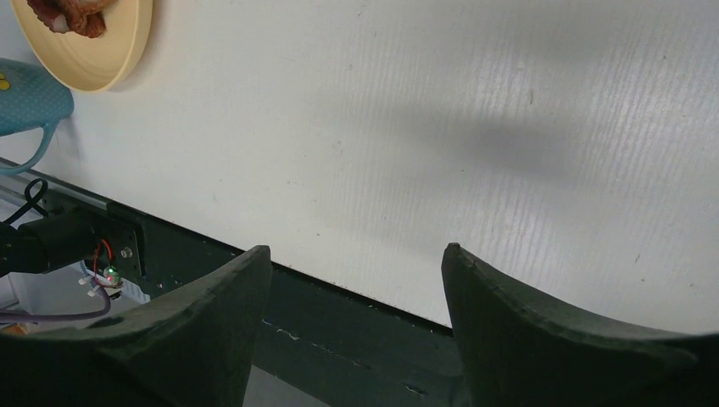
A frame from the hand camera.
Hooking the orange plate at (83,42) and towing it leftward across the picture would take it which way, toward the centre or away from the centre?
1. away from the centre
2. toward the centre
1
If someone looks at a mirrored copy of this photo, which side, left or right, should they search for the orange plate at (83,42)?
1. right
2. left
1
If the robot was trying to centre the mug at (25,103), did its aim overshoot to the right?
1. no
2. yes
2
